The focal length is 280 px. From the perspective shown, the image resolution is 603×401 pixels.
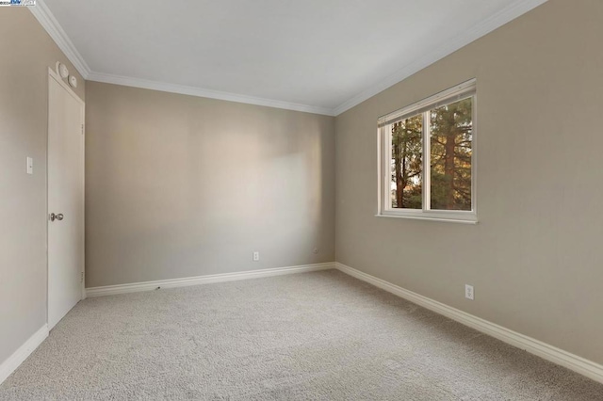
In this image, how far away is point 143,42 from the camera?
2.57 m

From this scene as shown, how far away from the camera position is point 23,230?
6.34 feet

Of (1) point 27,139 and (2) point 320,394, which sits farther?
(1) point 27,139

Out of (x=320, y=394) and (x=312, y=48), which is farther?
(x=312, y=48)

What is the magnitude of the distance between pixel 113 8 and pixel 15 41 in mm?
669

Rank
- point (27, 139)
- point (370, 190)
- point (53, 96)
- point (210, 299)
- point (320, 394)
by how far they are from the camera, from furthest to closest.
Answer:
point (370, 190)
point (210, 299)
point (53, 96)
point (27, 139)
point (320, 394)

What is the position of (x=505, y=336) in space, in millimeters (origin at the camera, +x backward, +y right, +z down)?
(-2148, 1543, 1030)

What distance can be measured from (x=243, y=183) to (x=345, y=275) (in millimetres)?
1959

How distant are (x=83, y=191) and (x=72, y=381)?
2.11 meters

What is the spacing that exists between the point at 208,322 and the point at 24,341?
4.02ft

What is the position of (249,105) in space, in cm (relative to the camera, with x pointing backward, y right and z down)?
(-396, -73, -132)

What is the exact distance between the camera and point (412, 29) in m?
2.39

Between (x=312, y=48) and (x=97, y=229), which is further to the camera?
(x=97, y=229)

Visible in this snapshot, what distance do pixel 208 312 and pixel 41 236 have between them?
4.84 feet

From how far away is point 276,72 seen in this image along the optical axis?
3188mm

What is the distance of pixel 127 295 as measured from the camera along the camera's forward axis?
3242 millimetres

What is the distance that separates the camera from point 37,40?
2139 mm

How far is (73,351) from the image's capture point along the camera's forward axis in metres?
2.03

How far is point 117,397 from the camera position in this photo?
5.07ft

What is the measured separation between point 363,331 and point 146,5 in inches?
119

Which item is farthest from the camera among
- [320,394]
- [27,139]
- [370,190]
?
[370,190]

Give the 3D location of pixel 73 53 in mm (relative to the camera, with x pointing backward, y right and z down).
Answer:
(-2701, -2173, -1403)

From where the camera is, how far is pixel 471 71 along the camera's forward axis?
2.42 meters
